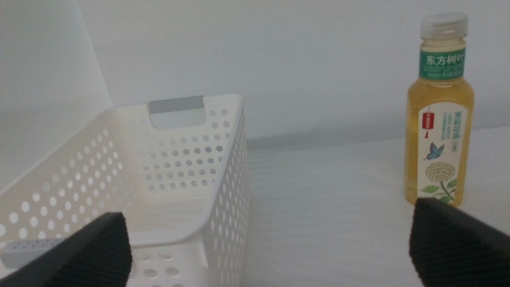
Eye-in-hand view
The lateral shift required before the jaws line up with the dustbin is 7.8 centimeters left.
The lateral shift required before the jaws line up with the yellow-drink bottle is 18.0 centimeters right.
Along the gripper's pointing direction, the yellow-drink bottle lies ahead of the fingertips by 24.3 centimeters.
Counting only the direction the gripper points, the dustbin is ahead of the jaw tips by 34.2 centimeters.
